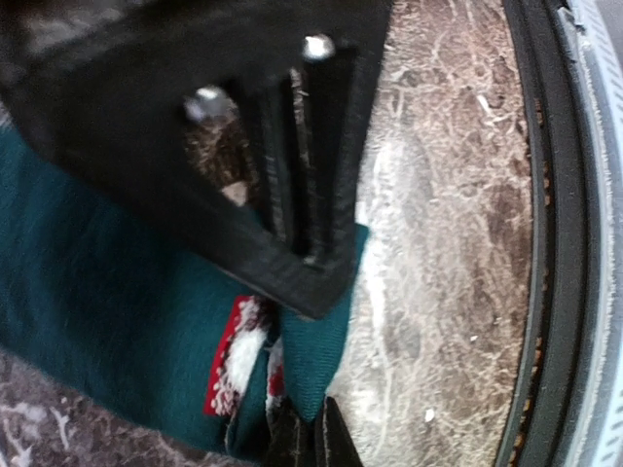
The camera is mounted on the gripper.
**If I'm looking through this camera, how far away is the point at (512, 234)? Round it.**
I'd estimate 12 centimetres.

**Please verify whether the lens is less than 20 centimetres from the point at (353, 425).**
Yes.

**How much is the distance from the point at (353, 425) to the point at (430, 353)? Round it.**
About 4 centimetres, straight-line.

